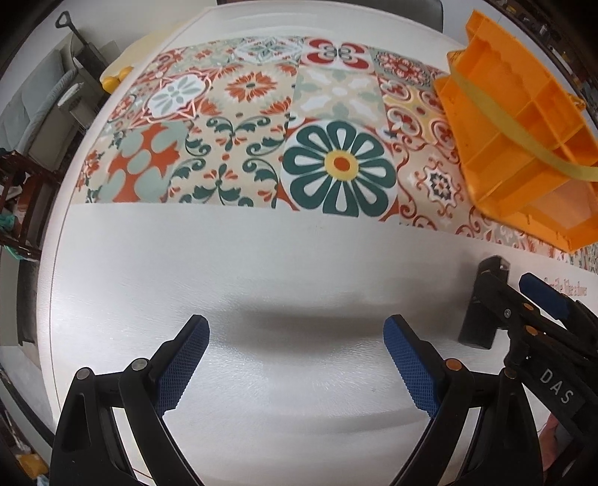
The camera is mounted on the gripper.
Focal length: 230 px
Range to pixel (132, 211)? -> Depth: 156mm.
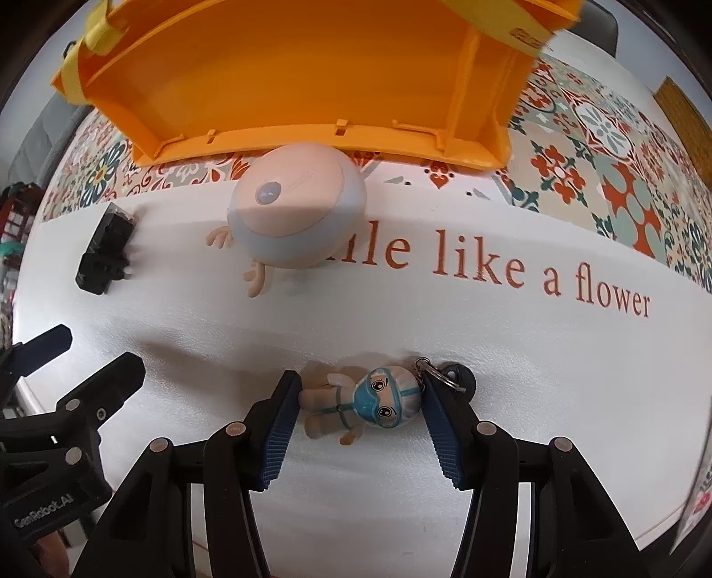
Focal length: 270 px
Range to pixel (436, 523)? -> Depth: 111mm.
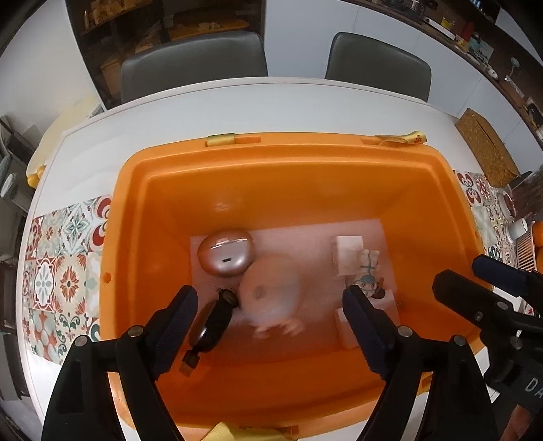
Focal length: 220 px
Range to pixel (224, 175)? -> Depth: 157mm.
